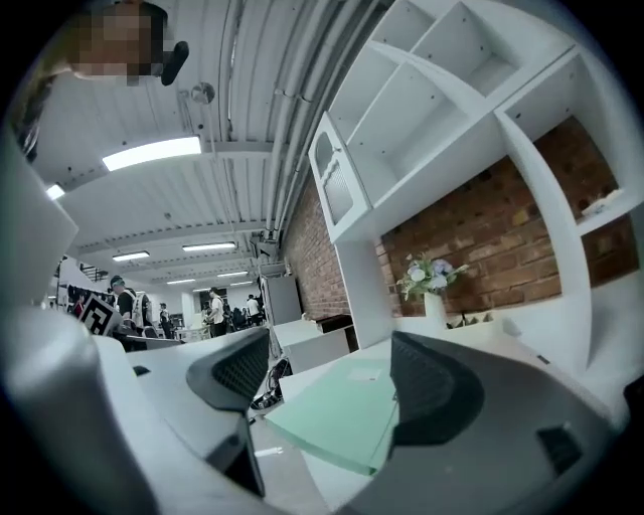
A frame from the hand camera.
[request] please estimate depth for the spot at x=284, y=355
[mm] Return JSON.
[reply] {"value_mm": 1618}
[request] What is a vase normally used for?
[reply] A vase is normally used to hold and display flowers.
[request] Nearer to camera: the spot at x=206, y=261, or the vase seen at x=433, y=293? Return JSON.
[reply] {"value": "vase seen at x=433, y=293"}
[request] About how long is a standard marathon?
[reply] A standard marathon is about 42.2 kilometres long.
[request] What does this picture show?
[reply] It is a fisheye view from a gripper over a white desk with shelving against a brick wall, in a large room where people are standing in the background.
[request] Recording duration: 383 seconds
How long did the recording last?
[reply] The recording lasted 383 seconds.
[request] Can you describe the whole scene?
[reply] A gripper with dark ridged fingers is positioned near a flat pale green item by a white desk and shelving unit. A vase of flowers stands in front of a brick wall on the right. On the left, a large room with long ceiling lights and exposed pipes stretches back, with several people in it.
